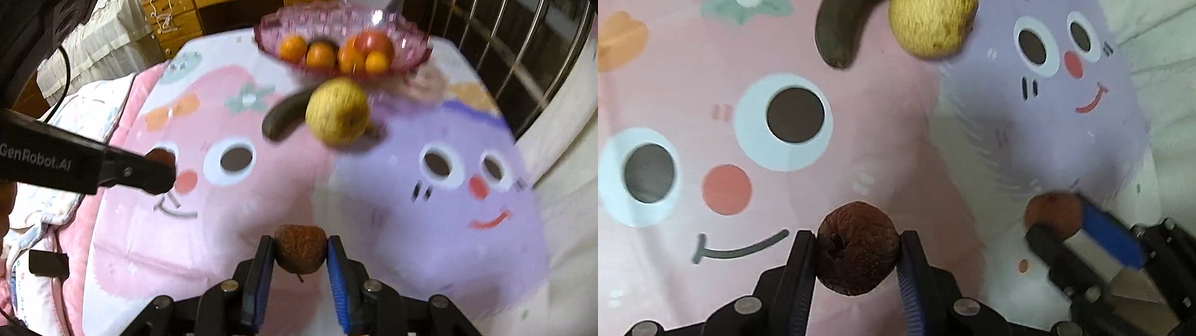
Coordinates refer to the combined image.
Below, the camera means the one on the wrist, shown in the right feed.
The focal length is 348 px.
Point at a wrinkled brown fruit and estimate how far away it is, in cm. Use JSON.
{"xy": [858, 254], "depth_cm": 10.9}
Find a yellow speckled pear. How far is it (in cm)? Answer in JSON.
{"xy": [932, 8], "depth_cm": 20.9}
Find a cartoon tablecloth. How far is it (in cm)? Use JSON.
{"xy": [685, 89], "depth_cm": 22.0}
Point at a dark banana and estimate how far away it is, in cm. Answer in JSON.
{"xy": [853, 10], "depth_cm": 23.2}
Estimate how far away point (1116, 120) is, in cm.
32.9
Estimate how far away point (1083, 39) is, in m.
0.330
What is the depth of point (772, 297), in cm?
8.5
